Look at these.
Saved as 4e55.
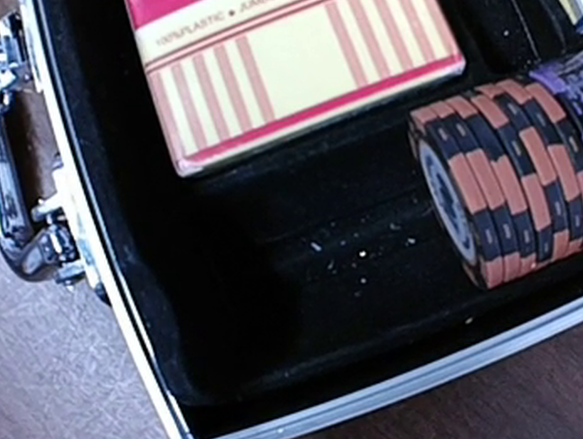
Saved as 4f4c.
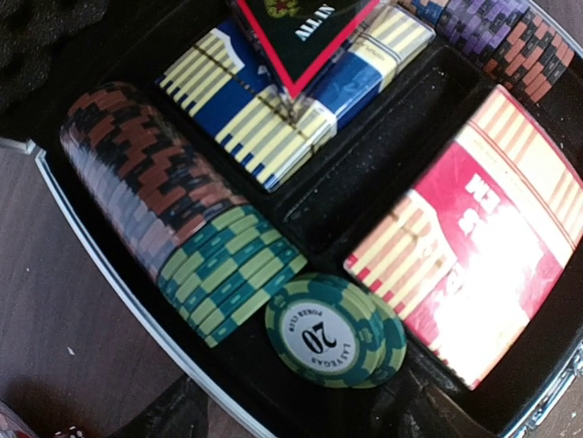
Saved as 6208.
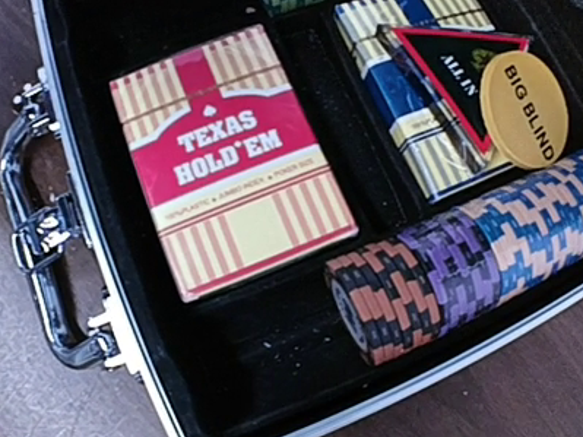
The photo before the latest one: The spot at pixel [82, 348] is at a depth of twelve centimetres.
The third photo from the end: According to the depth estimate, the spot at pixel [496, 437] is fourteen centimetres from the camera.
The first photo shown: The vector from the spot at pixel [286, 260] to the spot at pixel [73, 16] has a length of seven centimetres.
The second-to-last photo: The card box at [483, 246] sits nine centimetres from the camera.
